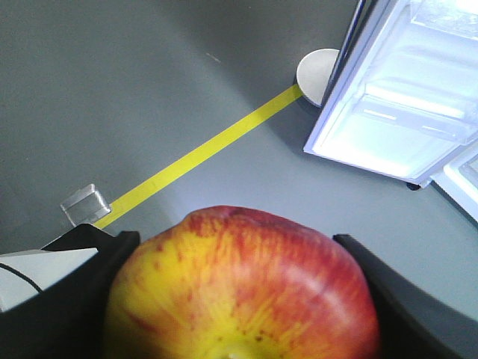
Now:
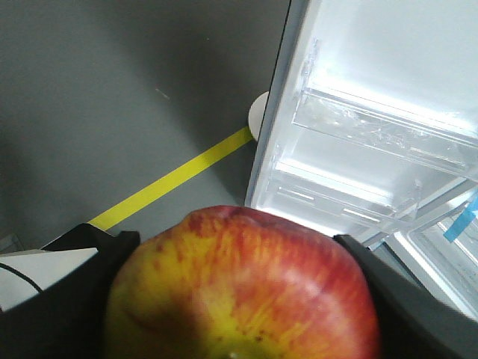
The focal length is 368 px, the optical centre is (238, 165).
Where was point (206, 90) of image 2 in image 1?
[253, 53]
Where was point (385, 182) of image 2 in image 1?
[459, 100]
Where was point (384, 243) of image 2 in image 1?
[432, 182]
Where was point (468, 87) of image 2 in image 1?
out of view
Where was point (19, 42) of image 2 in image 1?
[72, 14]
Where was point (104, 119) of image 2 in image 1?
[162, 81]
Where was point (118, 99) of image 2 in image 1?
[172, 63]
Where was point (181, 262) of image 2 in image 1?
moved
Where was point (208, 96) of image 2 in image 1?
[256, 58]
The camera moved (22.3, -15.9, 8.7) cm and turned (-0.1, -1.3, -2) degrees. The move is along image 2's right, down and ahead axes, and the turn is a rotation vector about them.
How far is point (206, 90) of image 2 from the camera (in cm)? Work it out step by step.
In image 1: (253, 53)
Lens distortion: small
With the camera's turn undone = (253, 53) rotated by (0.1, 1.3, 2) degrees = (265, 53)
Parallax in x = 265 - 206 = 59 px
Pixels from centre = 265 - 238 = 27 px
Depth = (focal length · move right - pixels from centre · move ahead) / parallax = (368 · 22.3 - 27 · 8.7) / 59 = (8206.4 - 234.9) / 59 = 7971.5 / 59 = 135.1 cm
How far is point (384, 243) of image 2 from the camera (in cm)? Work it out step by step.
In image 1: (432, 182)
Lens distortion: small
With the camera's turn undone = (432, 182) rotated by (0.1, 1.3, 2) degrees = (442, 189)
Parallax in x = 442 - 384 = 58 px
Pixels from centre = 442 - 238 = 204 px
Depth = (focal length · move right - pixels from centre · move ahead) / parallax = (368 · 22.3 - 204 · 8.7) / 58 = (8206.4 - 1774.8) / 58 = 6431.6 / 58 = 110.9 cm
